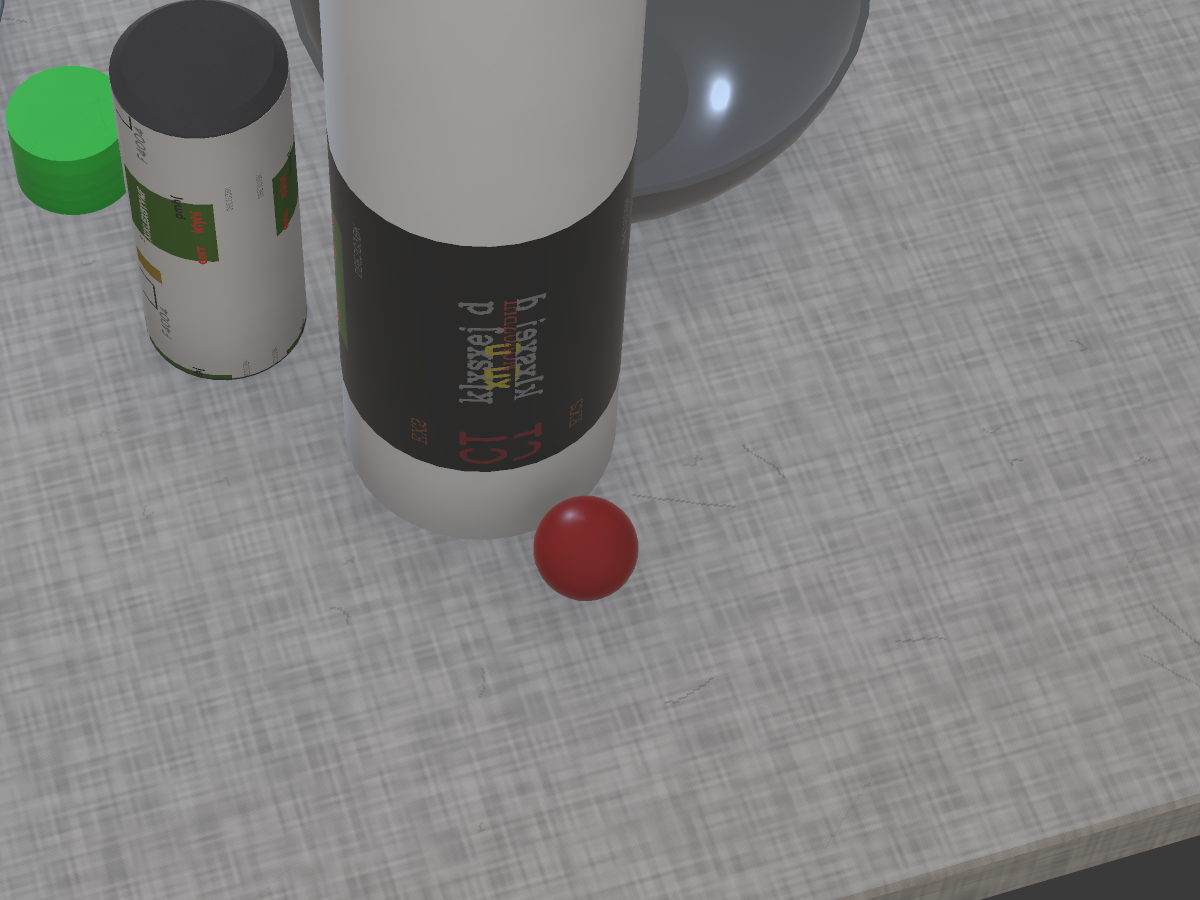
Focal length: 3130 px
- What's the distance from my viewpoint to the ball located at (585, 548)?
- Roughly 956 mm.
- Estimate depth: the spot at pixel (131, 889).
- Roughly 922 mm.
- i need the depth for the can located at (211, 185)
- Roughly 931 mm.
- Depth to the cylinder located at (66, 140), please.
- Roughly 1036 mm.
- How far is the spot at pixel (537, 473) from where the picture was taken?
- Roughly 967 mm.
